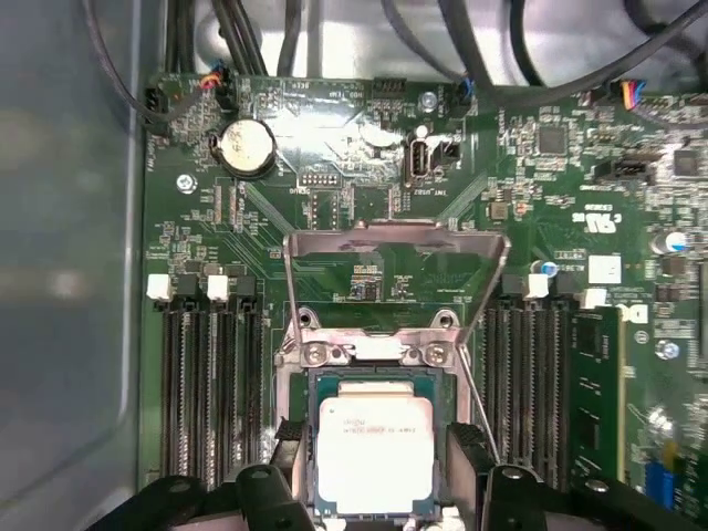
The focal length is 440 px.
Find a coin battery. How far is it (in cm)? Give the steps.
Location: (246, 147)
Opposite edges: (229, 124), (264, 175)
Span in pixels = √((264 − 229)² + (175 − 124)²) = 62 px
True span ≈ 2.3 cm
Depth = focal length × true span / span in pixels = 440 × 2.3 / 62 = 16.3 cm
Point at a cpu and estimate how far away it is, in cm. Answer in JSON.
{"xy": [376, 448], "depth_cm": 16.6}
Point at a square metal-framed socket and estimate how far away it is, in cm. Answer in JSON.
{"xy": [376, 352], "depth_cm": 16.9}
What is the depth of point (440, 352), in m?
0.173
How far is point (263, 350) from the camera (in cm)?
17.1
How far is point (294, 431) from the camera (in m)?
0.139
